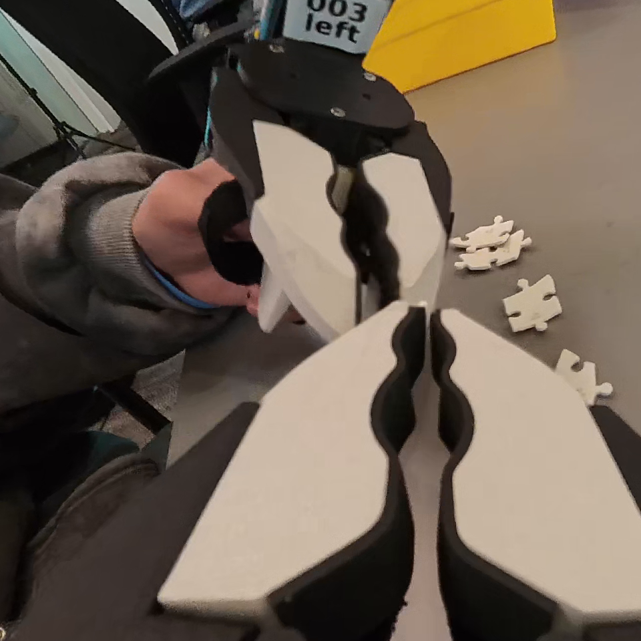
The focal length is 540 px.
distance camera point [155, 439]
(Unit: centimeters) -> 40.1 centimeters.
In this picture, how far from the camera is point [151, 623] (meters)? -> 0.064 meters.
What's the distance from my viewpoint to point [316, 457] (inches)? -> 3.3 inches.
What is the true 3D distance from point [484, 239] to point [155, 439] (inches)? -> 10.4 inches.
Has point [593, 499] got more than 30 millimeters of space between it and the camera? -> Yep.
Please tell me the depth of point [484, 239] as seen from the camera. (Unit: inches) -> 12.4 inches.
